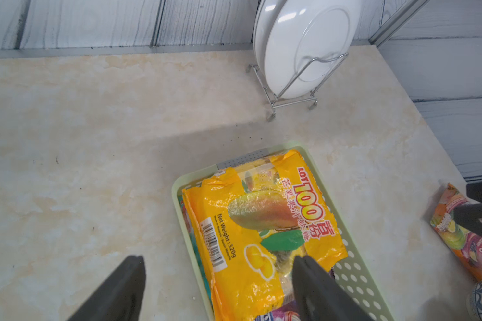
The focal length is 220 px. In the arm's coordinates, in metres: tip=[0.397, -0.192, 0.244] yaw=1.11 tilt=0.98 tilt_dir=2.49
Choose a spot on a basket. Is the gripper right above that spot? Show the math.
Basket: pixel (352, 277)
Going straight down, the gripper lands at: (165, 260)
Offset right in the image: about 0.235 m
Offset up in the image: about -0.019 m
Image right, in the arm's axes = (cos(yaw), sin(yaw)) = (cos(1.11), sin(1.11)) = (0.445, 0.896)
Image up, in the arm's axes = (-sin(yaw), cos(yaw)) = (-0.896, 0.445)
Move = offset right * image right + offset up * image up = 0.235 * (0.445, 0.896) + (-0.019) * (-0.896, 0.445) = (0.122, 0.202) m
New position = tip + move = (0.397, -0.192) + (0.122, 0.202) = (0.519, 0.010) m
Length of the move = sqrt(0.122^2 + 0.202^2) = 0.236 m
Lined up (within 0.02 m)? 0.236 >= 0.02, so no
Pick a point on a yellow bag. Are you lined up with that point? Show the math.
Yellow bag: pixel (260, 213)
Going straight down, the gripper lands at: (165, 260)
Offset right in the image: about 0.086 m
Offset up in the image: about 0.042 m
Image right, in the arm's axes = (cos(yaw), sin(yaw)) = (cos(1.11), sin(1.11)) = (0.445, 0.896)
Image up, in the arm's axes = (-sin(yaw), cos(yaw)) = (-0.896, 0.445)
Move = offset right * image right + offset up * image up = 0.086 * (0.445, 0.896) + 0.042 * (-0.896, 0.445) = (0.001, 0.096) m
New position = tip + move = (0.397, -0.192) + (0.001, 0.096) = (0.398, -0.096) m
Length of the move = sqrt(0.001^2 + 0.096^2) = 0.096 m
Lined up (within 0.02 m)? 0.096 >= 0.02, so no
